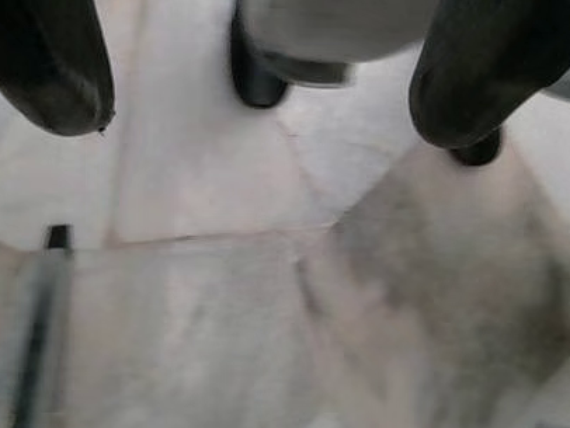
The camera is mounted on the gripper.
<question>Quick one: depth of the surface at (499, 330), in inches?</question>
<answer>Approximately 25.7 in.</answer>
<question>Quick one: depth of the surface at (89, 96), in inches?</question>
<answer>Approximately 3.4 in.</answer>
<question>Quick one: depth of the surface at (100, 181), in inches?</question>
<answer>Approximately 22.3 in.</answer>
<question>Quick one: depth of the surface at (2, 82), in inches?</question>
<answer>Approximately 2.9 in.</answer>
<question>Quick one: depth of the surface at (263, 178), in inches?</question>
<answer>Approximately 23.6 in.</answer>
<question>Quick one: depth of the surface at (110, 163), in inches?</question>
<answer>Approximately 22.4 in.</answer>
